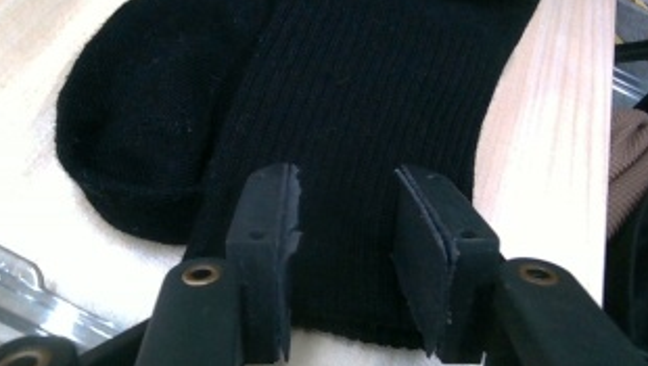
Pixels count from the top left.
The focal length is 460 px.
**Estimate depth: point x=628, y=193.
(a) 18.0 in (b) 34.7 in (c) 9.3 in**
c

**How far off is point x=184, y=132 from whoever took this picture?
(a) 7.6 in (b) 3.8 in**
b

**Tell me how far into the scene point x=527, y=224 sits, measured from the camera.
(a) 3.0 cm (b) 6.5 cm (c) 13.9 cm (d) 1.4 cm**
c

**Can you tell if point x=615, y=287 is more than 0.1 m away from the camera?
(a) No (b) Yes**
b

